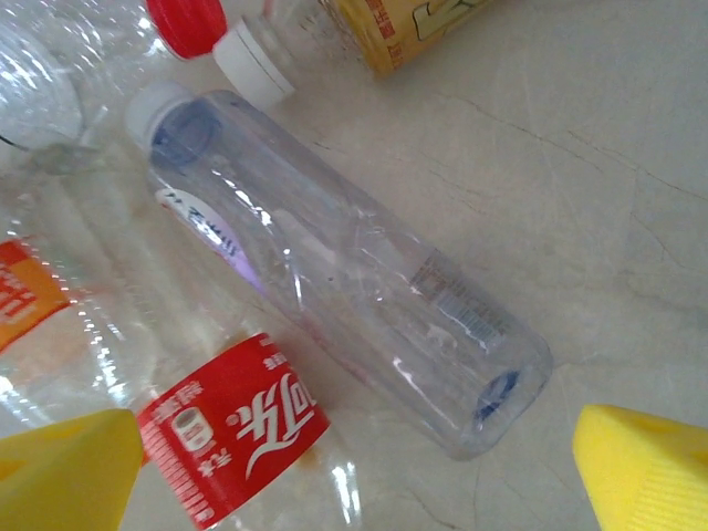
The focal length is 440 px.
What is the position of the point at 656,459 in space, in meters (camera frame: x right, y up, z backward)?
(0.050, -0.031, -0.070)

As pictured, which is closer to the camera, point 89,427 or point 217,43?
point 89,427

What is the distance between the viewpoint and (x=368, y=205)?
0.531ft

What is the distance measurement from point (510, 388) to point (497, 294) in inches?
1.82

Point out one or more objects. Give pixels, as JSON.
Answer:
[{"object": "clear white-capped bottle", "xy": [344, 278]}]

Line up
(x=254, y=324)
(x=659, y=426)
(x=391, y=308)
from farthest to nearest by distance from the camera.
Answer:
(x=254, y=324) > (x=391, y=308) > (x=659, y=426)

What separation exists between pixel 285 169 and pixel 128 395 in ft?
0.47

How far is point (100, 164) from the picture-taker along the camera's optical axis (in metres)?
0.23

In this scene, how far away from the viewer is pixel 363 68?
0.622ft

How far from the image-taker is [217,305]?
21.0cm

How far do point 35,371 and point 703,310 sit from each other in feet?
0.91

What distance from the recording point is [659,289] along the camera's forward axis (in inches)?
6.44

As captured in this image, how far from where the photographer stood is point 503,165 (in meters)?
0.18

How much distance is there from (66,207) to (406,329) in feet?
0.64

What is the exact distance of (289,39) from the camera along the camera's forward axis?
15.5 cm

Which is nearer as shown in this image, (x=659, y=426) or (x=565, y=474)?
(x=659, y=426)

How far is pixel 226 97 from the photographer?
16.9 centimetres

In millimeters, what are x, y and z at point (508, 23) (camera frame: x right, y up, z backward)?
(65, 99, -174)
